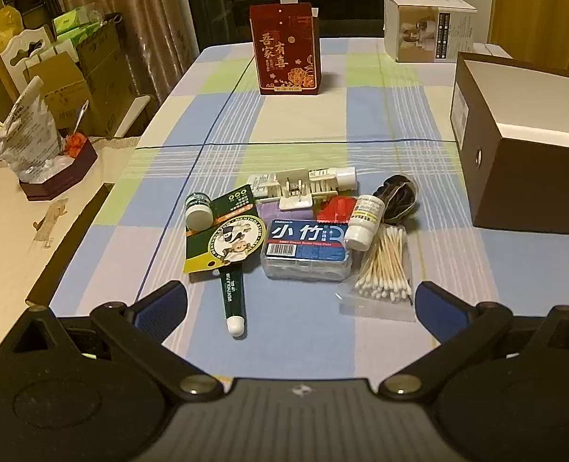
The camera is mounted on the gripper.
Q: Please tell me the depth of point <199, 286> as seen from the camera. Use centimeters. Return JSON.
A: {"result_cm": 35.6}
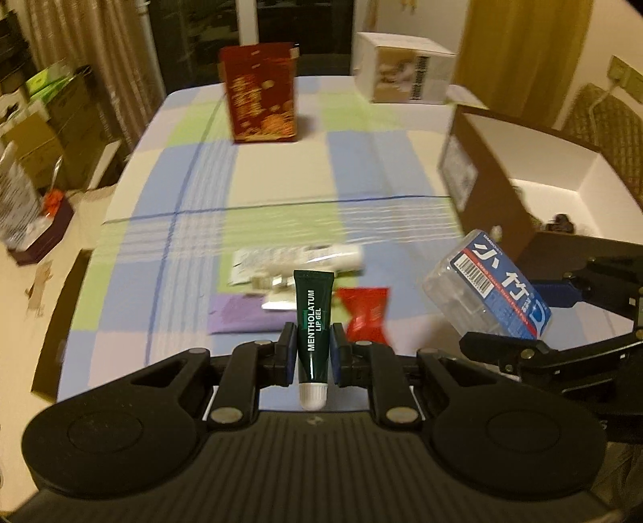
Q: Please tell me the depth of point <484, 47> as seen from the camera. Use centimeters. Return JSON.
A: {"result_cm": 59.0}
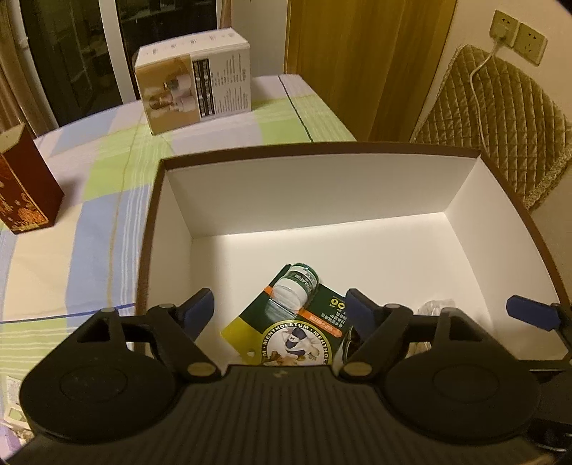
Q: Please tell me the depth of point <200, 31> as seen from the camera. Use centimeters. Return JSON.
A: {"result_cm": 164.5}
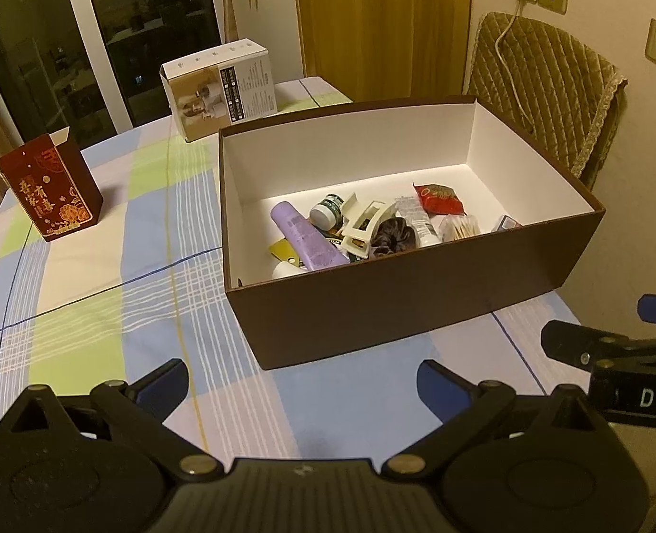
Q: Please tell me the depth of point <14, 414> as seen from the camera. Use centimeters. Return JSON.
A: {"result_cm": 5.9}
